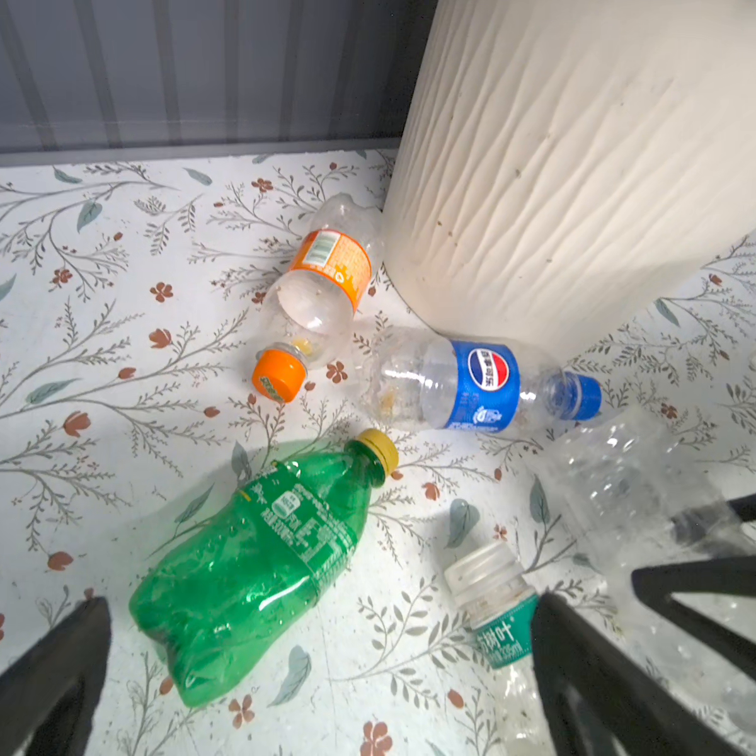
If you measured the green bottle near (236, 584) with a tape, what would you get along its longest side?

6.0 inches

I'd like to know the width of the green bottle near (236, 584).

2.5 inches

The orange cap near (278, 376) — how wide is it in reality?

1.2 inches

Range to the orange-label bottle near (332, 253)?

11.1 inches

